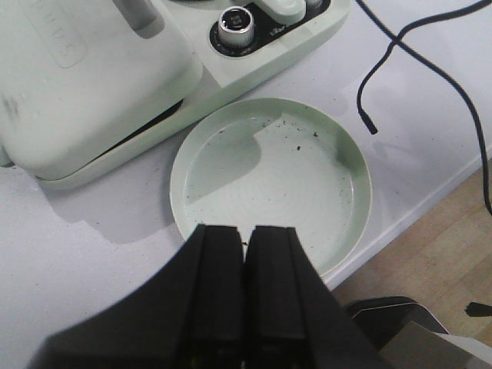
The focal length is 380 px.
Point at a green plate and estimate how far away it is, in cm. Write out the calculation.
Position in the image: (265, 161)
Opposite edges: (178, 153), (369, 204)
Size in pixels = √((369 − 178)² + (204 − 153)²) = 198 px
Real size ≈ 18.3 cm
Distance = focal length × real size / size in pixels = 380 × 18.3 / 198 = 35.1 cm
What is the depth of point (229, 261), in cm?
9.2
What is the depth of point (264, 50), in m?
0.354
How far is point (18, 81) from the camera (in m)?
0.288
